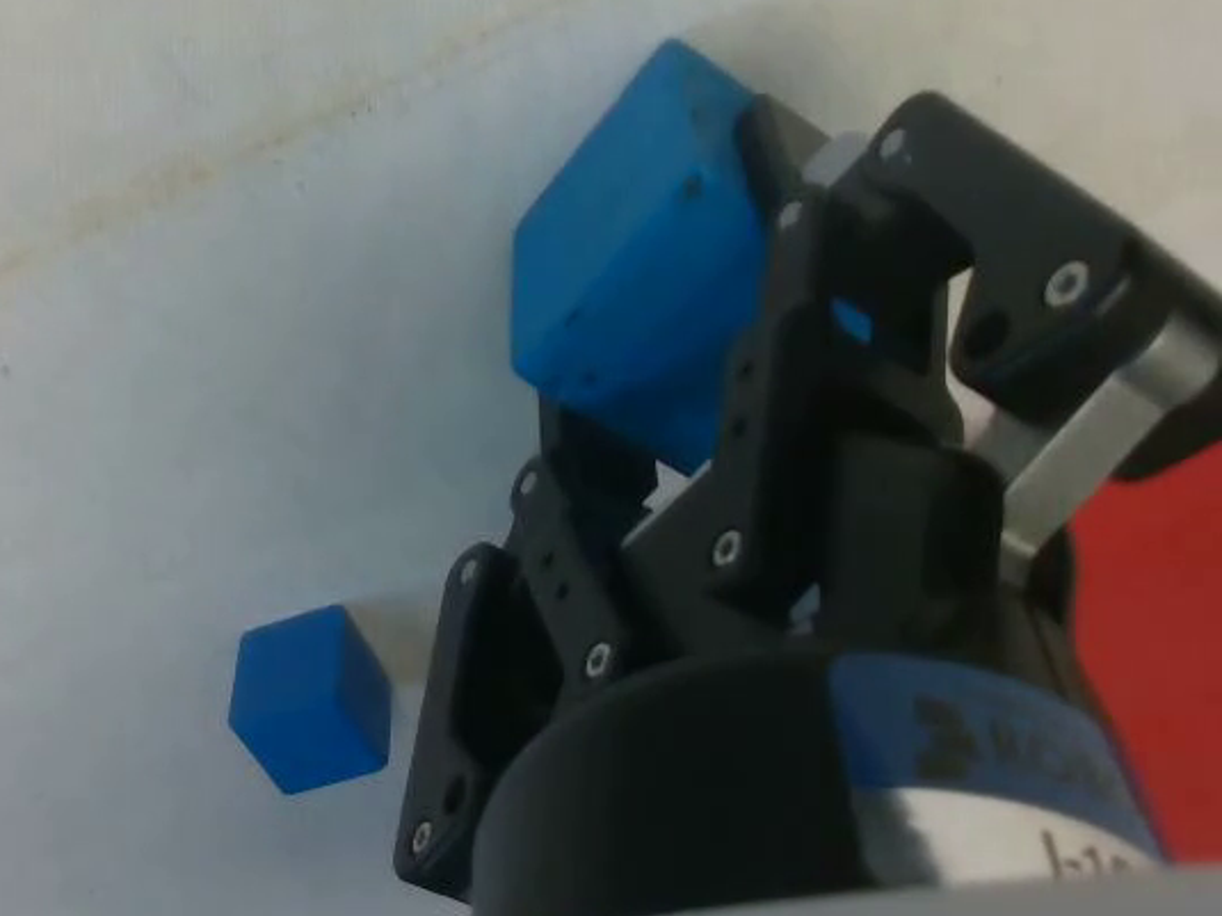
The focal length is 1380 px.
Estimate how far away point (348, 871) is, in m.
0.406
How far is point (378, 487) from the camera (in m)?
0.318
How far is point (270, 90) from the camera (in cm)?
25.9
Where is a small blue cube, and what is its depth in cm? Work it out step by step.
Pixel: (311, 686)
Endpoints: (285, 621), (331, 781)
Size in the image = √((331 - 285)² + (781 - 621)²) = 166 px
Real size ≈ 4.0 cm
Distance = focal length × real size / size in the image = 1380 × 4.0 / 166 = 33.3 cm
